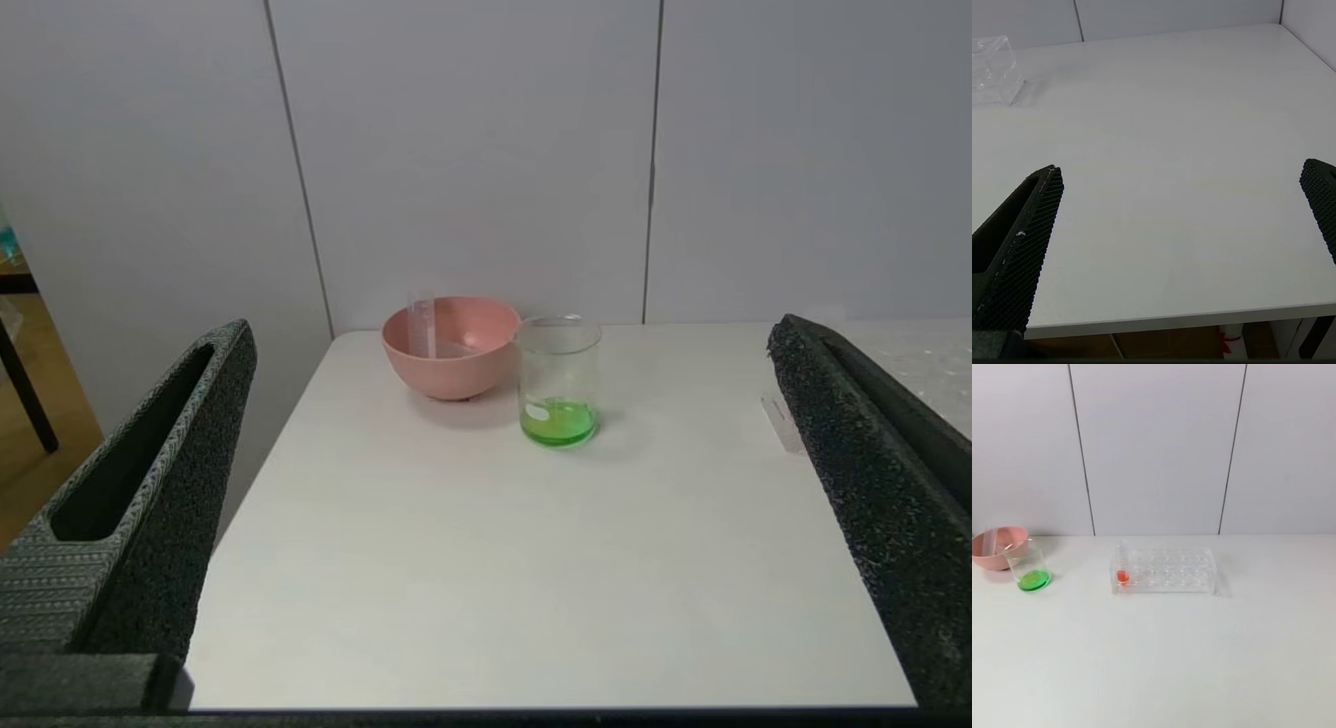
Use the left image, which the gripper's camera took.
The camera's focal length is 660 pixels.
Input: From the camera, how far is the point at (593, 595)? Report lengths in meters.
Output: Roughly 0.473 meters.
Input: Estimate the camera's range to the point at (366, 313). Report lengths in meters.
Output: The camera is 0.849 meters from the point at (366, 313).
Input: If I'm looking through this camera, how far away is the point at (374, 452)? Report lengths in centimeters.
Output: Depth: 62.2 centimeters.
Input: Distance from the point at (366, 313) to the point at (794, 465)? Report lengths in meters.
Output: Roughly 0.527 meters.
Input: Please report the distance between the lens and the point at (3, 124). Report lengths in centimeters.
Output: Its depth is about 73.6 centimeters.
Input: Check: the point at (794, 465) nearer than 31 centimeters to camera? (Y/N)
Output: N
